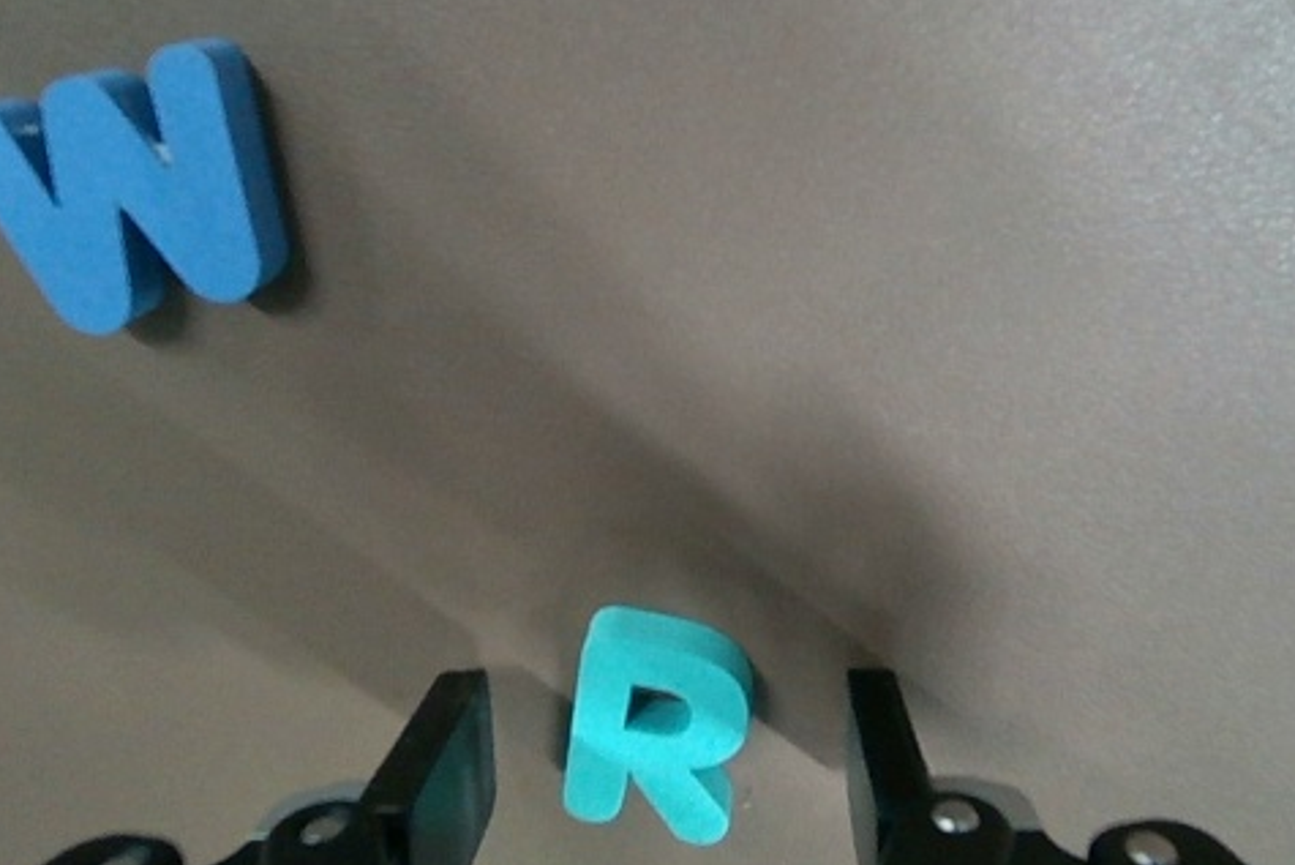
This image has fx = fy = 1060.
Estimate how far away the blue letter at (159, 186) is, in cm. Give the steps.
Real size ≈ 3.7 cm
Edge pixels: (3, 233), (267, 154)
Size in the image = √((267 − 3)² + (233 − 154)²) = 276 px
Depth = focal length × real size ÷ size in the image = 1060 × 3.7 ÷ 276 = 14.2 cm
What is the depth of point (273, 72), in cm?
13.1
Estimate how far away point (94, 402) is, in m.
0.149
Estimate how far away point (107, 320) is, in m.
0.137
